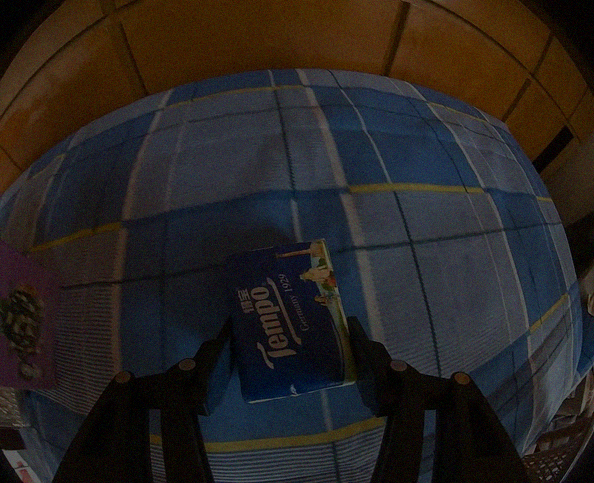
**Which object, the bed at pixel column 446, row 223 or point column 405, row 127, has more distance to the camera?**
point column 405, row 127

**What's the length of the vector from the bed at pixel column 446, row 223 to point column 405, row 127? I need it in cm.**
11.6

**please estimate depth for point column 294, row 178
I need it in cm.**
15.9

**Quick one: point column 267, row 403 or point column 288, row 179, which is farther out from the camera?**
point column 288, row 179

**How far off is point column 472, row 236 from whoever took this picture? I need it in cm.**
14.9

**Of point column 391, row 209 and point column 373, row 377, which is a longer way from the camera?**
point column 391, row 209

